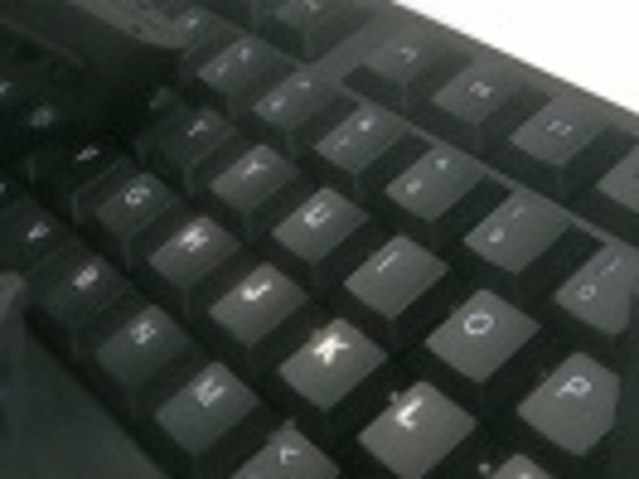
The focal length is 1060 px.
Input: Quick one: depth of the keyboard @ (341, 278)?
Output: 18.5cm.
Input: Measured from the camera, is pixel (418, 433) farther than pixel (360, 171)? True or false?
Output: False.
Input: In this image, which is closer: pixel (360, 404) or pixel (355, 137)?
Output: Pixel (360, 404).
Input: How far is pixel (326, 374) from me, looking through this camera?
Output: 16.8cm.
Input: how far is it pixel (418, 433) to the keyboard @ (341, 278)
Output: 3.7cm.
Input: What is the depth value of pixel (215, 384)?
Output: 17.1cm.
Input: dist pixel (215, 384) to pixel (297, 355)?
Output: 1.4cm.
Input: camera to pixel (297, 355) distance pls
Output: 17.1cm.
